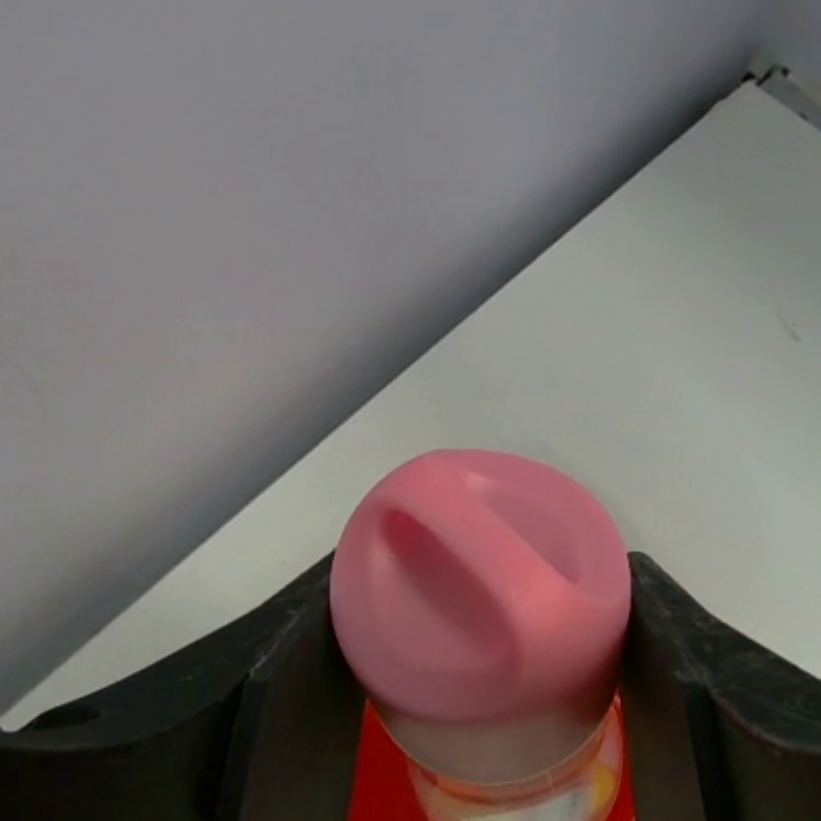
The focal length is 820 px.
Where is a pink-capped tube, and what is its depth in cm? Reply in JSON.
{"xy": [481, 579], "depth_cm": 10.8}
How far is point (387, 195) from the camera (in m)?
0.34
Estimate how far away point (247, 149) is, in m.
0.27
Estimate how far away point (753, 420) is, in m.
0.42
